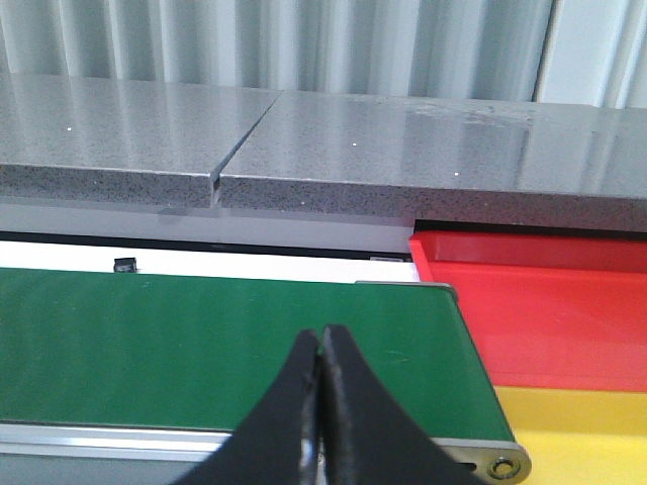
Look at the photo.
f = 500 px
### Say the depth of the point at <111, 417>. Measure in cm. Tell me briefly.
Estimated at 25.0 centimeters.

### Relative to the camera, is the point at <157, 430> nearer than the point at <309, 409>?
No

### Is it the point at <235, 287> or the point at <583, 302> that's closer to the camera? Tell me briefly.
Looks like the point at <235, 287>.

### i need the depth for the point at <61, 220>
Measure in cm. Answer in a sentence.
It's about 56.6 centimeters away.

